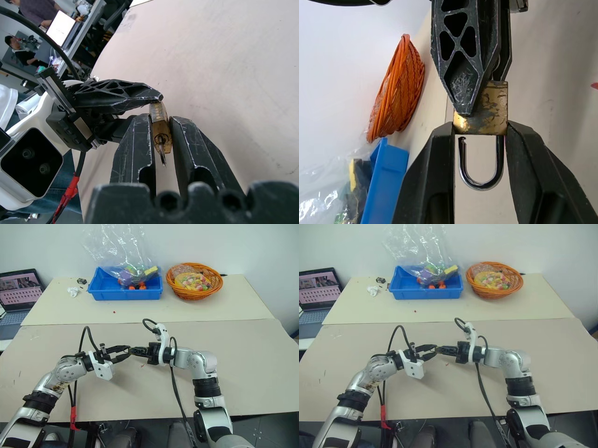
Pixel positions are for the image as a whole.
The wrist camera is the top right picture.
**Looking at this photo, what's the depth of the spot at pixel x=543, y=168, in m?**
0.063 metres.

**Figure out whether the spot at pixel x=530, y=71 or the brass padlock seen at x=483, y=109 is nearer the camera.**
The brass padlock seen at x=483, y=109.

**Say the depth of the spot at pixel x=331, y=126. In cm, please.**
59.4 centimetres.

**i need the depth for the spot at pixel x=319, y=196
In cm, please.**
43.2 centimetres.

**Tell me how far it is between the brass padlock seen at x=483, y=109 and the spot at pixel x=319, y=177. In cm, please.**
48.1 centimetres.

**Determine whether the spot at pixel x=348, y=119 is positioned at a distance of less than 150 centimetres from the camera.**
Yes.

